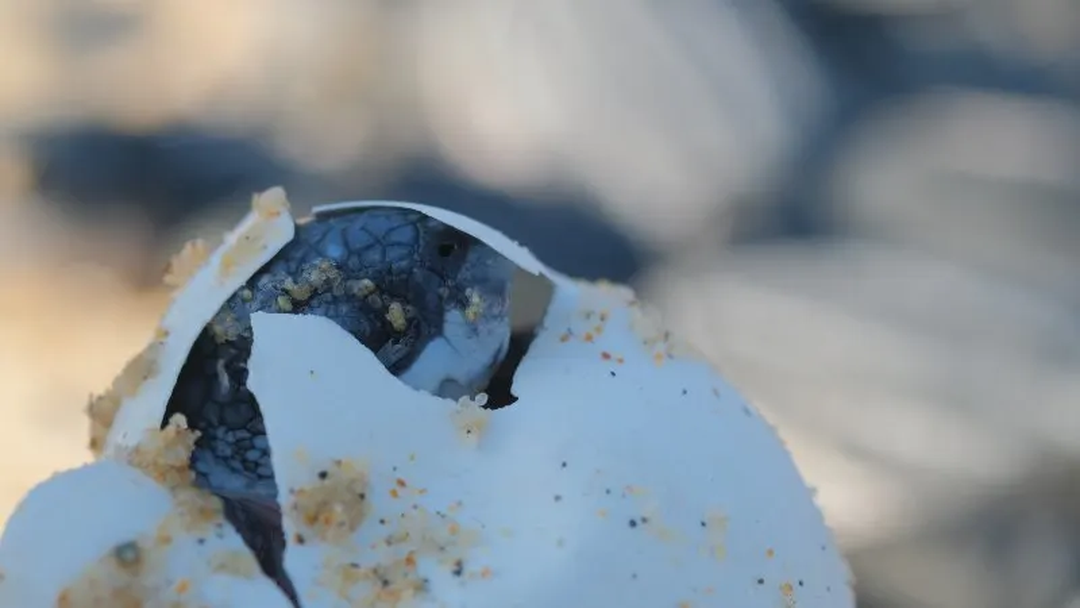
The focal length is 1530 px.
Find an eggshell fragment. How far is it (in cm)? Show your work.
Location: (196, 315)
Edge pixels: (104, 450), (282, 191)
Size in the image = √((282 − 104)² + (450 − 191)²) = 314 px
Real size ≈ 1.6 cm
Depth = focal length × real size / size in the image = 1530 × 1.6 / 314 = 7.8 cm
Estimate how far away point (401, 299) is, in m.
0.079
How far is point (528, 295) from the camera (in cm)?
8.3
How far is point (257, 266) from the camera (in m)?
0.078
